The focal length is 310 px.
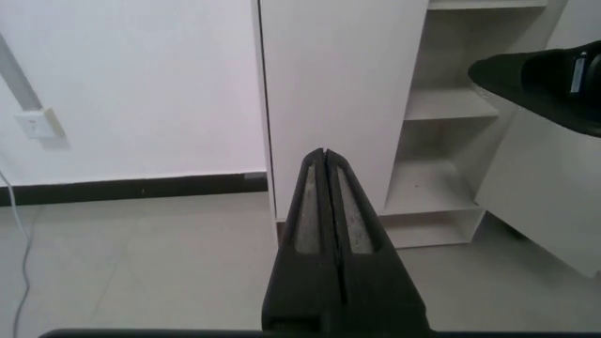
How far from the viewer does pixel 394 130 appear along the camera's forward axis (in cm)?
50.8

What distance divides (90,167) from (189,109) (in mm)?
302

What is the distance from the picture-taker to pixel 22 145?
27.77 inches

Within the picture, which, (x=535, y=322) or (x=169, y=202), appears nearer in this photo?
(x=535, y=322)

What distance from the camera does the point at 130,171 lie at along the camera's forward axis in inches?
30.12

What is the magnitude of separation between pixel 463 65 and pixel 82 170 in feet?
3.054

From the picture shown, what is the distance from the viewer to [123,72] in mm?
637

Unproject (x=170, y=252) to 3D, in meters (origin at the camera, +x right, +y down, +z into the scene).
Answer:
(-0.289, 0.183, 0.694)

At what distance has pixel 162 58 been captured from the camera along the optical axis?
2.066 ft

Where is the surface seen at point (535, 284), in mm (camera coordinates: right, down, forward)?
(515, 245, 649)

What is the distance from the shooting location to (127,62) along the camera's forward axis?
2.058 feet

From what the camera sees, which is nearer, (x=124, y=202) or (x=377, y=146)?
(x=377, y=146)

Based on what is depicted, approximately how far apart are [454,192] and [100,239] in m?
0.817

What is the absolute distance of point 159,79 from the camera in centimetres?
65.1

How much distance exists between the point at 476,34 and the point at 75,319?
0.974 meters

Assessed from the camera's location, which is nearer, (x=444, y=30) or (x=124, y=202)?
(x=444, y=30)

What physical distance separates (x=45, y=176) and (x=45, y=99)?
213 millimetres

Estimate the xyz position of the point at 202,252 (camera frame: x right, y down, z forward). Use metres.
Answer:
(-0.216, 0.182, 0.694)

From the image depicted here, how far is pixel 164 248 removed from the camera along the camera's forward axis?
702mm

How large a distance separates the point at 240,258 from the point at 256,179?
0.211 meters

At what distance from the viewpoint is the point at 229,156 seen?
767 mm
